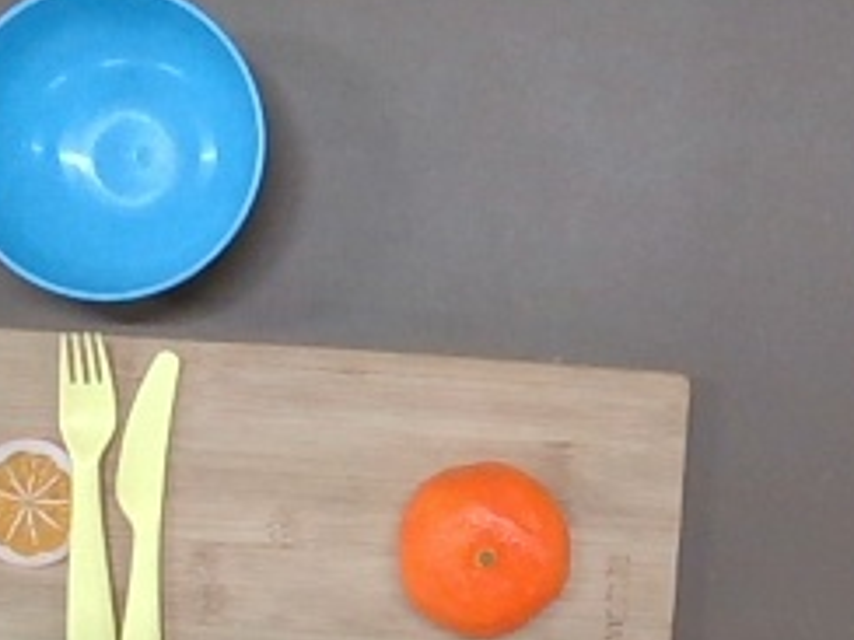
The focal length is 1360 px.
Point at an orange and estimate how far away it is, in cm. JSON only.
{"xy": [484, 522], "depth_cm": 55.9}
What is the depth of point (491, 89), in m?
0.623
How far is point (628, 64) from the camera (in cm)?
62.2
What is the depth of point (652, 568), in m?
0.618
